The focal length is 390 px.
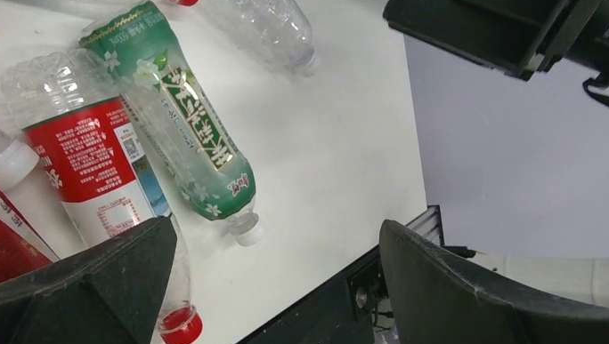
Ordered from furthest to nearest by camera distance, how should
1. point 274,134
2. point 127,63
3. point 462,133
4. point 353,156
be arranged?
point 462,133 → point 353,156 → point 274,134 → point 127,63

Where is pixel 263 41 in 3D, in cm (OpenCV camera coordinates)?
(-4.5, -14.2, 42.2)

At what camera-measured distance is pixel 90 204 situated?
0.778 ft

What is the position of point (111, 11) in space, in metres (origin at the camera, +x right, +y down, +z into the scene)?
(-0.159, -0.132, 0.312)

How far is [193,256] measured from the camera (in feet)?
1.162

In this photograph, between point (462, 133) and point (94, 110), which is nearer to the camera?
point (94, 110)

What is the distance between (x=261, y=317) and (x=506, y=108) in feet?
2.082

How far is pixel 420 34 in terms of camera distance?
22.3cm

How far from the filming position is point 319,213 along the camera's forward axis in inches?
20.45

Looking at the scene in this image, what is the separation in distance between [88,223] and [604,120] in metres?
0.809

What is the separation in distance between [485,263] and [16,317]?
0.535 m

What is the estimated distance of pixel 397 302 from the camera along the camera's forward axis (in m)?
0.125

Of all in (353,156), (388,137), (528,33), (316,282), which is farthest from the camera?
(388,137)

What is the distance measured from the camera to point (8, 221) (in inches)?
7.59

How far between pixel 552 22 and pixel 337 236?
0.397 metres

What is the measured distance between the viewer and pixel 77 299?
0.262 feet

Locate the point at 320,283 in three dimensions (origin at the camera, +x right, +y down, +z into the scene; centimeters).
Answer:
(2.2, 14.9, 51.3)

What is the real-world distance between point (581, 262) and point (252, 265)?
38.6 cm

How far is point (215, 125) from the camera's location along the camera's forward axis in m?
0.313

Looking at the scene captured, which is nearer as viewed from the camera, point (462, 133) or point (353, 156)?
point (353, 156)

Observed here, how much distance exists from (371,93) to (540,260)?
356mm

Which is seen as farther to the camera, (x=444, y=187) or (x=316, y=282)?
(x=444, y=187)

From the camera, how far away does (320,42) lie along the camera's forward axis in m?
0.557
